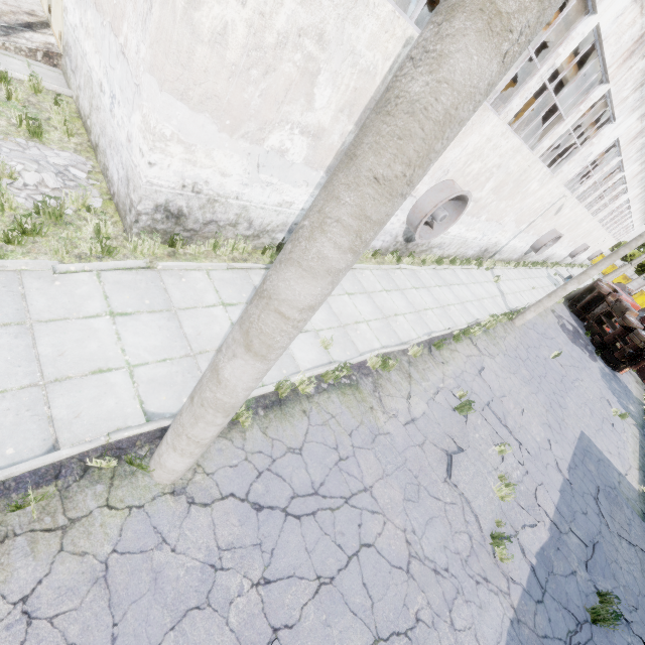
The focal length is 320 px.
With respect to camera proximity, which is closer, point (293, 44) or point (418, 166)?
point (418, 166)

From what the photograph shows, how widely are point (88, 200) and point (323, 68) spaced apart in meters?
4.96

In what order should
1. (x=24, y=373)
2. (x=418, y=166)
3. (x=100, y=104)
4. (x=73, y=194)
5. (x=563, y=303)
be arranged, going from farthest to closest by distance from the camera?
1. (x=563, y=303)
2. (x=100, y=104)
3. (x=73, y=194)
4. (x=24, y=373)
5. (x=418, y=166)

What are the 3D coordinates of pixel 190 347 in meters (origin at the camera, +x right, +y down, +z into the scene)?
(-2.32, 0.44, 5.70)

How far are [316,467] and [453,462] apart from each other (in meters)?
3.63

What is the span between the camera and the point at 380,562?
17.0 feet

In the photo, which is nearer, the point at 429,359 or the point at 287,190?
the point at 287,190

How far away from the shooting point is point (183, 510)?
13.8 ft

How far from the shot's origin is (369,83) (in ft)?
20.1

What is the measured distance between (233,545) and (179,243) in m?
5.53

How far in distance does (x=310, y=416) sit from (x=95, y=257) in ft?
16.0

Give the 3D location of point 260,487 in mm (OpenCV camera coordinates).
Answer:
(-941, 2501, 4895)

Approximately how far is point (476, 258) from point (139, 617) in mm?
20738

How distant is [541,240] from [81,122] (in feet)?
87.0

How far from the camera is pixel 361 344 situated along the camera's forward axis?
8406 millimetres

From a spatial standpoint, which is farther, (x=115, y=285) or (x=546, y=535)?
(x=546, y=535)

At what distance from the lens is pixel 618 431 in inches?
579

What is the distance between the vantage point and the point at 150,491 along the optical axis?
4.14 metres

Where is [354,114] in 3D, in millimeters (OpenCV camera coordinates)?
(644, -4222, 6543)

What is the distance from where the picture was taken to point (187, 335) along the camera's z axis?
582cm

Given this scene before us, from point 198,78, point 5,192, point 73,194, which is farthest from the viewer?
point 73,194

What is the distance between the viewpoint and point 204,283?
6.77 metres

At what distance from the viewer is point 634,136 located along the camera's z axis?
52.2ft
